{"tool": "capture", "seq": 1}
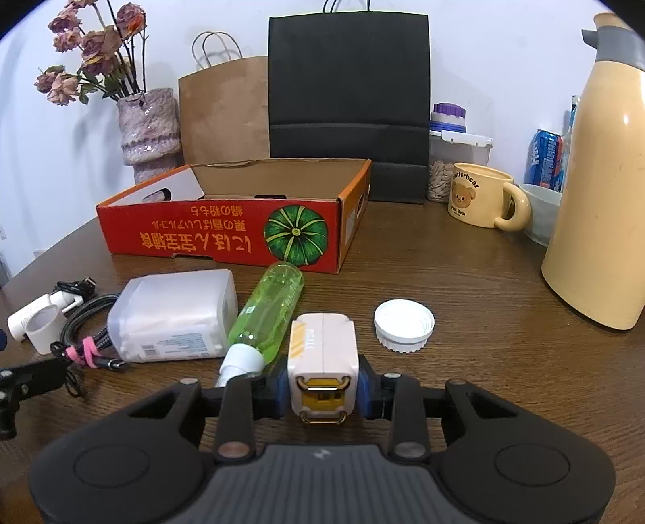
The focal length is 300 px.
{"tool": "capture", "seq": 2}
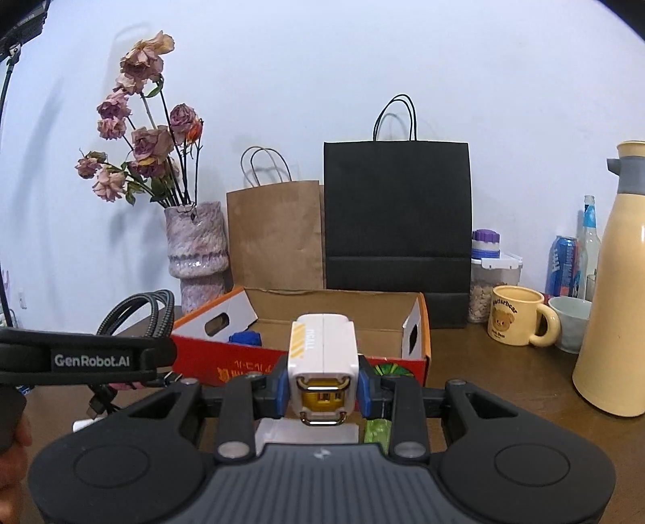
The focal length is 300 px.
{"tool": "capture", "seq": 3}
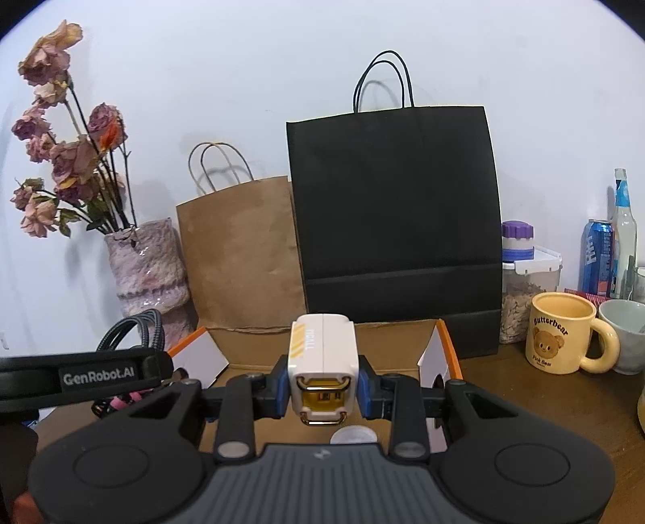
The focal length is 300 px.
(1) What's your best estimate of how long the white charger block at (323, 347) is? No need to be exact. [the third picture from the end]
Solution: It comes to about 55 mm.
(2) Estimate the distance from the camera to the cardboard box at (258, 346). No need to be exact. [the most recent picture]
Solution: Roughly 414 mm.
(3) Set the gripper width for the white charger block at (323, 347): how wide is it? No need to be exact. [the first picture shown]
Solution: 30 mm or so.
